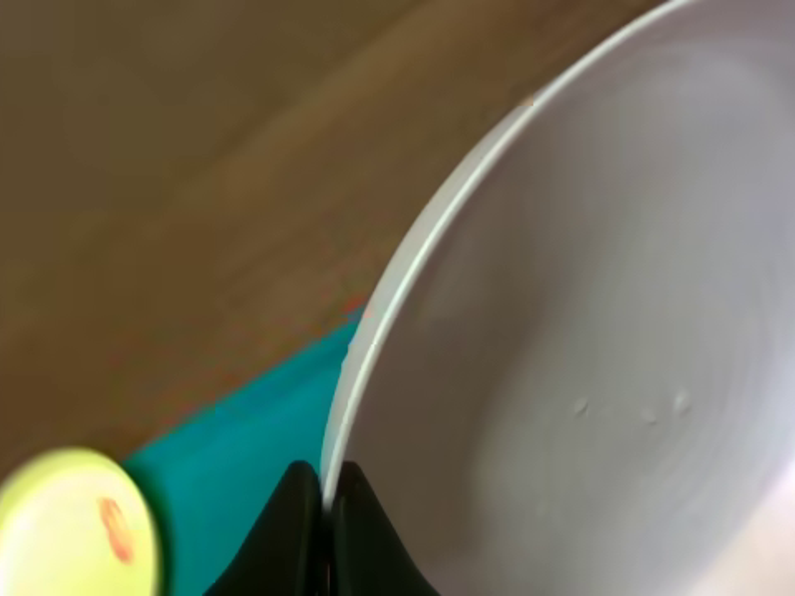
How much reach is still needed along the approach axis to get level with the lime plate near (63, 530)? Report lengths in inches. approx. 9.2 inches
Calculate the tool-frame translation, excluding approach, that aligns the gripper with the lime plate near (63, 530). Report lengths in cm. 21.0 centimetres left; 28.6 centimetres down
